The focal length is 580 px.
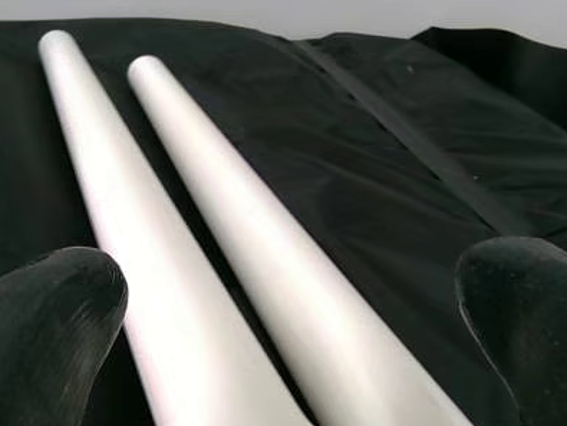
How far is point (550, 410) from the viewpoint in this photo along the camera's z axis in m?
0.077

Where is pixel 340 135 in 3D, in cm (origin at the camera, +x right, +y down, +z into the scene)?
(3.1, -4.2, 32.0)

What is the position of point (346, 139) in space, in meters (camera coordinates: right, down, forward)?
(0.033, -0.039, 0.313)

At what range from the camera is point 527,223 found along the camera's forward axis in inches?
9.70

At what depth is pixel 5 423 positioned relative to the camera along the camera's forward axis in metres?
0.058

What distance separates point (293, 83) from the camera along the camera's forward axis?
1.232 feet

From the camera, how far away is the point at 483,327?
96 millimetres

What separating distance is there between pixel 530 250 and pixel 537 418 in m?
0.025

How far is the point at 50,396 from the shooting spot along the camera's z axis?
69mm

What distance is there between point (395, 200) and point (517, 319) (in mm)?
168

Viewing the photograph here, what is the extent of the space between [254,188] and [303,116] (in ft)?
0.414

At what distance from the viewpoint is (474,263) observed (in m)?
0.097

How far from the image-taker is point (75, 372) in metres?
0.078

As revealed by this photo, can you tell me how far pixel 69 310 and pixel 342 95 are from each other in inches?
12.43

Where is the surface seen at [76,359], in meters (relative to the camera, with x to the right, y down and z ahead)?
(-0.029, 0.020, 0.079)

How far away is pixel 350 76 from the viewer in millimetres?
392

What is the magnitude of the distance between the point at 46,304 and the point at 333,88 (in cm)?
32.7
